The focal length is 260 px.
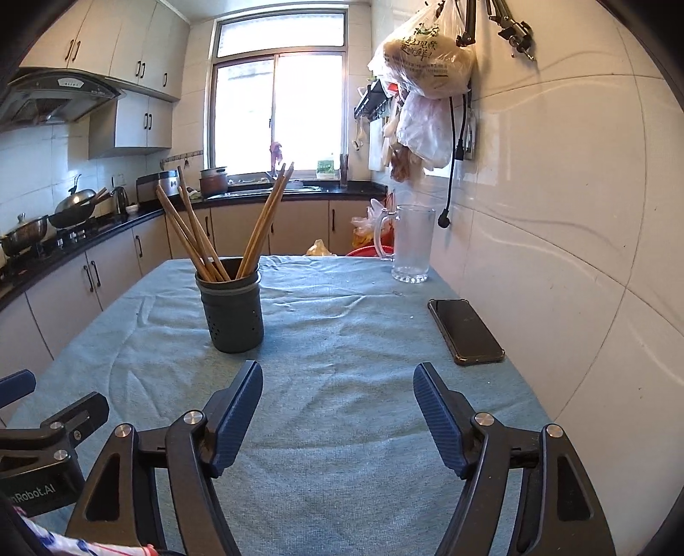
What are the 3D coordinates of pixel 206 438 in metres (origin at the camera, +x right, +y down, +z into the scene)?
(-0.040, 0.044, 0.065)

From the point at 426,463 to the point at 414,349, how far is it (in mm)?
167

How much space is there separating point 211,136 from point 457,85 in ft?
6.614

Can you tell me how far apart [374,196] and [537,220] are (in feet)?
3.894

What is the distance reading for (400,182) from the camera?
1.065 m

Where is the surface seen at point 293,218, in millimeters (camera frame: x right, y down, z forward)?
(-261, -454, 1484)

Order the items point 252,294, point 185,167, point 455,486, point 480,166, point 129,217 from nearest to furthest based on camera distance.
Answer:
point 455,486 → point 252,294 → point 480,166 → point 129,217 → point 185,167

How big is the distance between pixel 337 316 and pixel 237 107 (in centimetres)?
218.2

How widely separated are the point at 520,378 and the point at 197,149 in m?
2.354

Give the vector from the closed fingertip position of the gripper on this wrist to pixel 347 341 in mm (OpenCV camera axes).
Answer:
(13, 24, 218)

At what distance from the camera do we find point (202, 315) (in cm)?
38.6

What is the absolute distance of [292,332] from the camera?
1.180 feet

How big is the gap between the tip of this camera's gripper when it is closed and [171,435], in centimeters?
8.7

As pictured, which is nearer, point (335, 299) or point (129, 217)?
point (335, 299)

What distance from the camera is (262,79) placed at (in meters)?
1.547

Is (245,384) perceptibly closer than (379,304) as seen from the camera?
Yes

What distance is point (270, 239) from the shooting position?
60.44 inches

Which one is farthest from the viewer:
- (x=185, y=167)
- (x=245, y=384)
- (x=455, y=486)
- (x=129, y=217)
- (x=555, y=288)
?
(x=185, y=167)

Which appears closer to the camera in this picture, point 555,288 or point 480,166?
point 555,288

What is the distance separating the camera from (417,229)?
0.479 meters

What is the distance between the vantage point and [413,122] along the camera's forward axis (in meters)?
0.617

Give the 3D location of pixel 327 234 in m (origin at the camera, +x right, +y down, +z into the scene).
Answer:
(-0.058, -0.366, 1.537)

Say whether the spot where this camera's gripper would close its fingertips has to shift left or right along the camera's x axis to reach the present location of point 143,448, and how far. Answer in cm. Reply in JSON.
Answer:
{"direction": "left", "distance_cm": 6.2}

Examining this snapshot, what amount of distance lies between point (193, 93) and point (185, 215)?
1.175 m

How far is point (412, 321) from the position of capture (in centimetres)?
39.0

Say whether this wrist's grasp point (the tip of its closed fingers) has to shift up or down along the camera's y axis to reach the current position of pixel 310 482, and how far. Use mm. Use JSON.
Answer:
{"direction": "down", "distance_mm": 112}

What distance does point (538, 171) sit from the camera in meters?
0.325
